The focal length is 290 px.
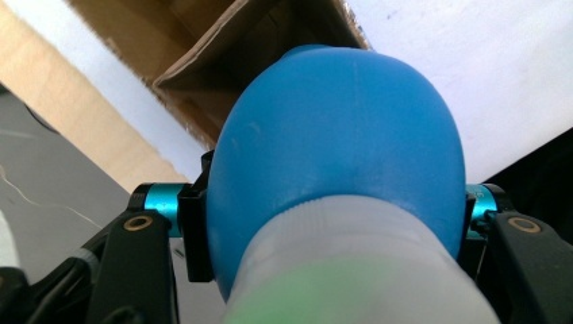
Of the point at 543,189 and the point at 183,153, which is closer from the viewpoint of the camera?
the point at 183,153

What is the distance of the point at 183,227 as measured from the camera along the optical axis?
0.098 metres

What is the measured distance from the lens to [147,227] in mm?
83

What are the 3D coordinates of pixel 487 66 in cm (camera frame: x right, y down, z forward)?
(20.5, -9.8, 29.8)

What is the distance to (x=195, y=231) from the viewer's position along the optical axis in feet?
0.324

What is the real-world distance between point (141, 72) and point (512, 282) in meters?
0.166

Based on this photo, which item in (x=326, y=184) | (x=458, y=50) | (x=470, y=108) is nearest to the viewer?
(x=326, y=184)

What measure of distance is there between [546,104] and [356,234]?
1.213 ft

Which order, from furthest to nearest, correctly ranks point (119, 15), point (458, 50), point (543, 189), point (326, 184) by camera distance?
point (543, 189) → point (458, 50) → point (119, 15) → point (326, 184)

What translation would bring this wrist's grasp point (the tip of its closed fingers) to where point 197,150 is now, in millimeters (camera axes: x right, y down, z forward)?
(-112, -21, 224)

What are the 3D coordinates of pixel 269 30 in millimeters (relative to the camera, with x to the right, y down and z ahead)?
(-17, -129, 285)

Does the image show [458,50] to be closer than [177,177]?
Yes

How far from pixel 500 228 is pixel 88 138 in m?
0.387

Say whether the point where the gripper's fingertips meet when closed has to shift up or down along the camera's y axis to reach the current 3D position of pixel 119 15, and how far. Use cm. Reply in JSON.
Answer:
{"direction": "up", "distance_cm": 9.4}

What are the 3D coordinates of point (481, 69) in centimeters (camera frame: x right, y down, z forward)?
(20.0, -9.5, 29.9)

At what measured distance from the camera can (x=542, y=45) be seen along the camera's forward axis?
28.9 centimetres

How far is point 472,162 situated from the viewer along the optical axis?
0.336 m

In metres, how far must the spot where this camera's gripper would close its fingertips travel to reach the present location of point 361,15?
0.234

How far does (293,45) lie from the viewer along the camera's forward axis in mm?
289

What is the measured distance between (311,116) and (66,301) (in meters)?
0.078

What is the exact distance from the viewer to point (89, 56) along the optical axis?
0.302m

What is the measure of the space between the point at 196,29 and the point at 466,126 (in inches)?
11.90

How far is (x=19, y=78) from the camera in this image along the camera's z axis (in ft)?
1.022

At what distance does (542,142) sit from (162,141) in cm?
42.9

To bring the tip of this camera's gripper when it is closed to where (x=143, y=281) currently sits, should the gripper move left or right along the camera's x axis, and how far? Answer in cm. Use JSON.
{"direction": "left", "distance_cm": 4.1}

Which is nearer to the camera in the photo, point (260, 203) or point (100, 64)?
point (260, 203)

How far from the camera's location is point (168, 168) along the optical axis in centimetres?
34.6
